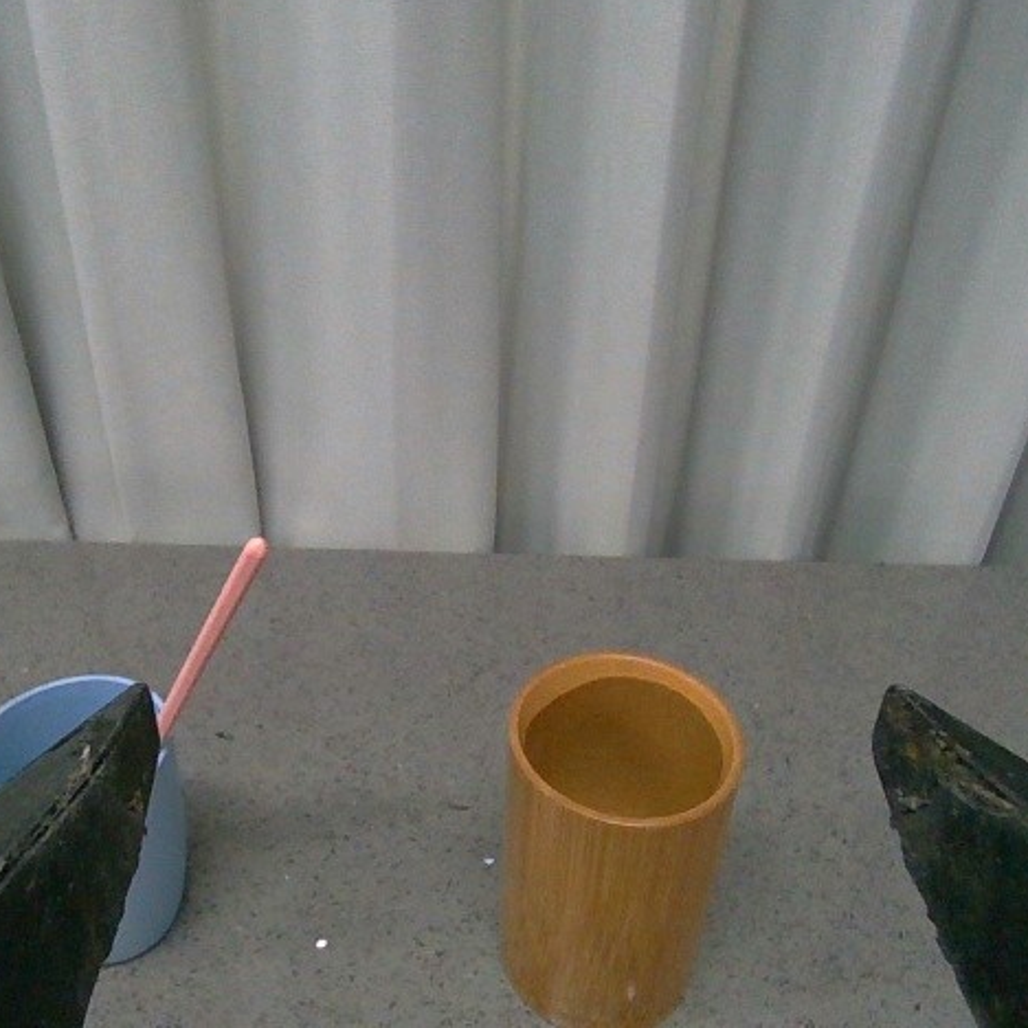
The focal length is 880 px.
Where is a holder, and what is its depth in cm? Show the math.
Location: (618, 842)
Edge pixels: (504, 836), (723, 845)
Span in the image = √((723 - 504)² + (845 - 836)²) = 219 px
Physical span ≈ 7.7 cm
Depth = focal length · physical span / span in the image = 880 · 7.7 / 219 = 30.9 cm
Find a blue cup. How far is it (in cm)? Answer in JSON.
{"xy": [29, 728], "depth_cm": 35.9}
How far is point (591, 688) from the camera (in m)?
0.341
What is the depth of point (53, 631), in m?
0.560
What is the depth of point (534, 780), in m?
0.294
